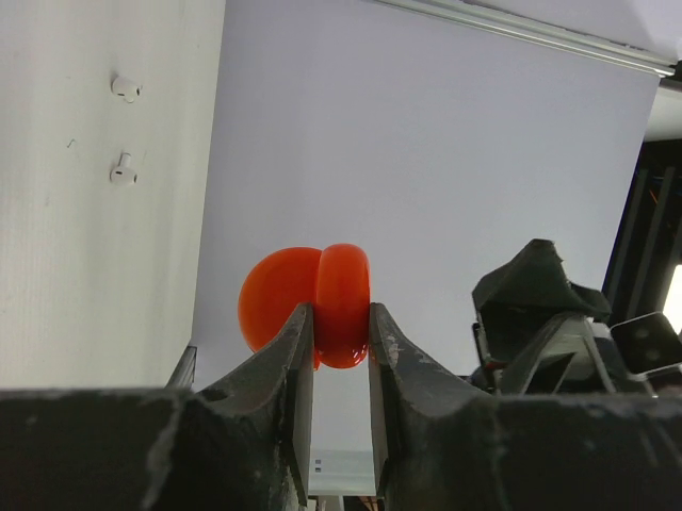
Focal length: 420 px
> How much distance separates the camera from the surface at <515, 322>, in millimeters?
around 298 millimeters
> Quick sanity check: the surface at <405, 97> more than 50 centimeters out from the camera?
yes
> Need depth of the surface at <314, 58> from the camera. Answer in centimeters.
around 76.5 centimeters
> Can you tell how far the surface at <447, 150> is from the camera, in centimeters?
around 84.4 centimeters
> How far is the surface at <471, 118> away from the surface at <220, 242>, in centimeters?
around 55.9 centimeters
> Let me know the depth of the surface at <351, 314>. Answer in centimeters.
around 13.9 centimeters
